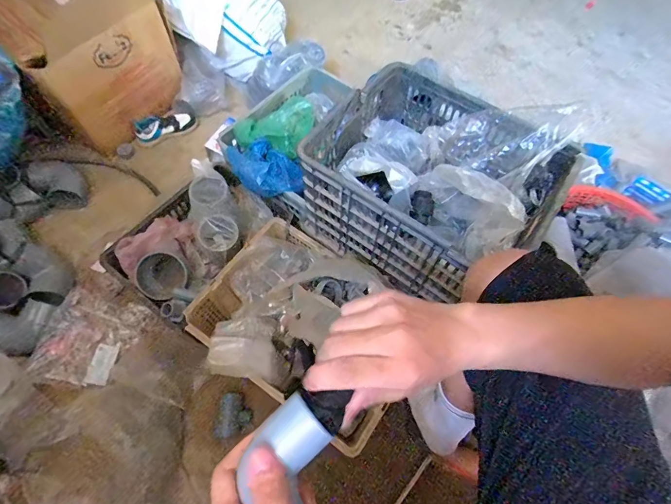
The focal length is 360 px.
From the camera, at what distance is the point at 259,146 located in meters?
0.944

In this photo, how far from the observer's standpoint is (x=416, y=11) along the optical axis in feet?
6.544

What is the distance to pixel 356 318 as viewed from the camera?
26.5 centimetres

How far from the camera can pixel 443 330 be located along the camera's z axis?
0.882ft

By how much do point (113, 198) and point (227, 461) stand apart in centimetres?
115.5

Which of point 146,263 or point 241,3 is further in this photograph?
point 241,3

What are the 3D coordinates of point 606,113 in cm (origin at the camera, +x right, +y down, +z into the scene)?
(119.4, -61.3, 156.9)

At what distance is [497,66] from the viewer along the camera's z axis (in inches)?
67.07

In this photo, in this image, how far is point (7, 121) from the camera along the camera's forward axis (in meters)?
0.946

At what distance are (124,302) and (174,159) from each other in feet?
1.722

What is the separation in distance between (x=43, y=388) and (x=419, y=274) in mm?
927

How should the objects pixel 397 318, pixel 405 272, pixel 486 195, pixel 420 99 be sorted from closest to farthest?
pixel 397 318, pixel 486 195, pixel 405 272, pixel 420 99

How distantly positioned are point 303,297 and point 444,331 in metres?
0.494

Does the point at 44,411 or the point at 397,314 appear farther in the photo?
the point at 44,411

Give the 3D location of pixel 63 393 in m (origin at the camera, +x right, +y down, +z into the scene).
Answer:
(-0.667, 0.348, 0.871)

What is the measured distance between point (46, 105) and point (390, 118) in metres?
0.976

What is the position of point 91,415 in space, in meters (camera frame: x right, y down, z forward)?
(-0.503, 0.336, 0.733)

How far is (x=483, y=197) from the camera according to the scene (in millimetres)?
631

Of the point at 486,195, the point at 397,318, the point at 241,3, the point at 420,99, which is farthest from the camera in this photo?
the point at 241,3

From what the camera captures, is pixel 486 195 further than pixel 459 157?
No

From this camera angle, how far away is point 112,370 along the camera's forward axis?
90.4 cm

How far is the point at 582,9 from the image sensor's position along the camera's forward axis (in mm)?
1781

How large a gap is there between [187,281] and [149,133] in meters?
0.689
